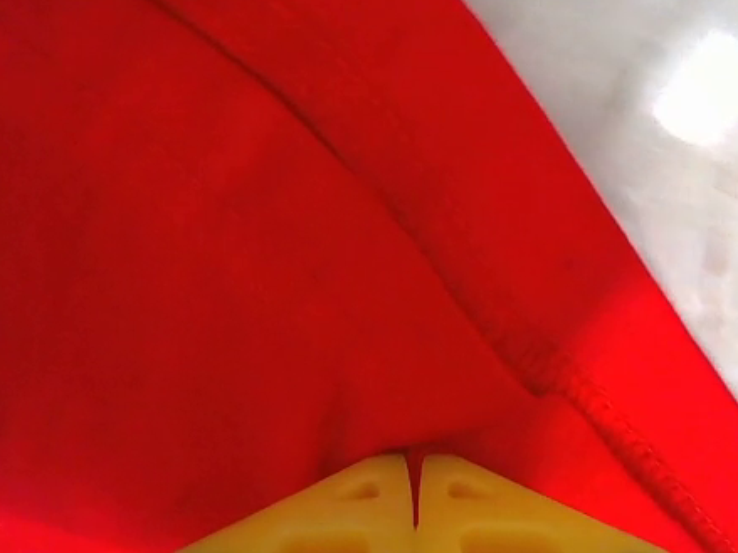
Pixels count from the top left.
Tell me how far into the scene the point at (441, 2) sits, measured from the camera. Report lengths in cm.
6.7
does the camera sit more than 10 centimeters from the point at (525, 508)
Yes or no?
No
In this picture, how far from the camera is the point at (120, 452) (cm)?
9.3
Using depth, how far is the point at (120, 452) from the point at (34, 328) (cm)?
2.1
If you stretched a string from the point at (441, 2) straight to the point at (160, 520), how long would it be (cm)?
7.9
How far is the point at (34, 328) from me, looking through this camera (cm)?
8.5
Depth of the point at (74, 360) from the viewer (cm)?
8.7
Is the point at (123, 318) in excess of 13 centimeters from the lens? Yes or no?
No
